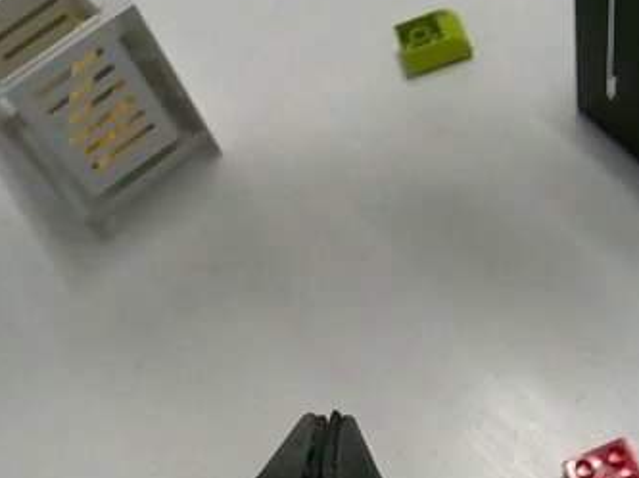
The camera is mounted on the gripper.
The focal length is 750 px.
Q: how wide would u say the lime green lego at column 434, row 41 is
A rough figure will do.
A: 0.05 metres
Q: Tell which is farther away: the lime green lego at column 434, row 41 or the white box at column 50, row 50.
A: the lime green lego
